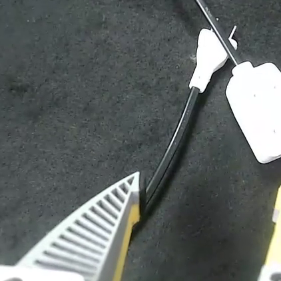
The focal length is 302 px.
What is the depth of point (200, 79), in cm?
17.6
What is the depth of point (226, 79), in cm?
18.7
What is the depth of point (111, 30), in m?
0.21
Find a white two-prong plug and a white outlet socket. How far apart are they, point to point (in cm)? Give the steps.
White two-prong plug: at (209, 56), depth: about 18.1 cm
White outlet socket: at (270, 111), depth: about 15.6 cm
Offset across the image: about 4.4 cm
Depth offset = 18.1 - 15.6 = 2.5 cm
Distance = sqrt(offset across the image^2 + depth offset^2) = sqrt(4.4^2 + 2.5^2) = 5.1 cm
